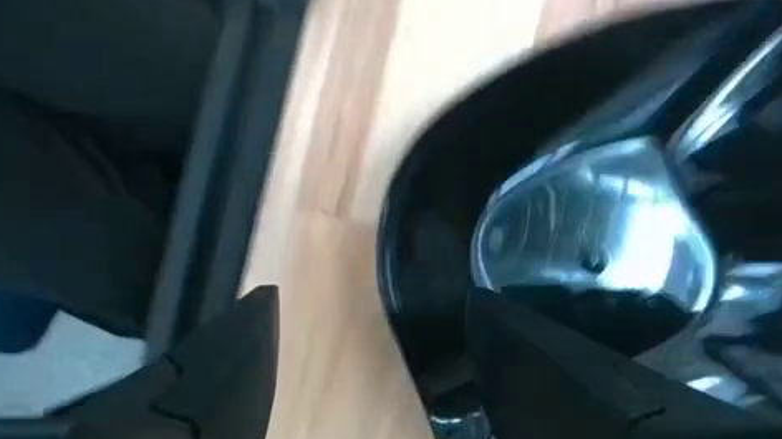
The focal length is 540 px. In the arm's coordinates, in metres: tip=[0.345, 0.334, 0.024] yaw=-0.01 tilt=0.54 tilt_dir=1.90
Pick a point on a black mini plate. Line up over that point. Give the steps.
Black mini plate: at (620, 231)
Going straight down, the gripper lands at: (378, 308)
Error right in the picture ≈ 0.048 m
Error up in the picture ≈ 0.015 m
Picture right, in the arm's axes = (cos(yaw), sin(yaw)) = (cos(-0.01), sin(-0.01)) = (1.000, -0.010)
Picture up, in the arm's axes = (-sin(yaw), cos(yaw)) = (0.010, 1.000)
Move = error right × picture right + error up × picture up = 0.048 × (1.000, -0.010) + 0.015 × (0.010, 1.000) = (0.048, 0.015) m
New position = tip + move = (0.345, 0.334) + (0.048, 0.015) = (0.393, 0.349) m
Distance to move = √(0.048² + 0.015²) = 0.050 m
Already lined up (within 0.02 m)? 0.050 ≥ 0.02, so no
